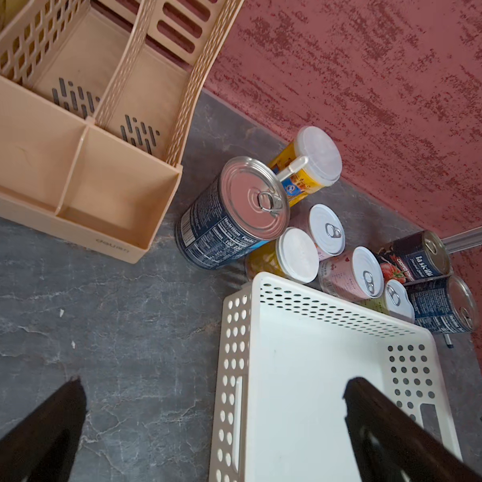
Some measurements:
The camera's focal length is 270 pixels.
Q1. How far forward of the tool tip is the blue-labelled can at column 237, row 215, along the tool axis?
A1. 17.0 cm.

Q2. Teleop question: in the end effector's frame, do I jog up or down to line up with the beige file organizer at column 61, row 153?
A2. Up.

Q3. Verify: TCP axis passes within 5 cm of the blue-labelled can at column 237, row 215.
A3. Yes.

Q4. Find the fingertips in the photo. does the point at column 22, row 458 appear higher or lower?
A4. Lower.

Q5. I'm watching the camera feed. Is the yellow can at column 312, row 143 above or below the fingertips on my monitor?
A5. Above.

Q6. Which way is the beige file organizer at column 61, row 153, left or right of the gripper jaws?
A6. Left.

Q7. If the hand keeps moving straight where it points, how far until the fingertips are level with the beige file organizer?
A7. 19.3 cm.

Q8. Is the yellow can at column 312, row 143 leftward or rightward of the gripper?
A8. Right.

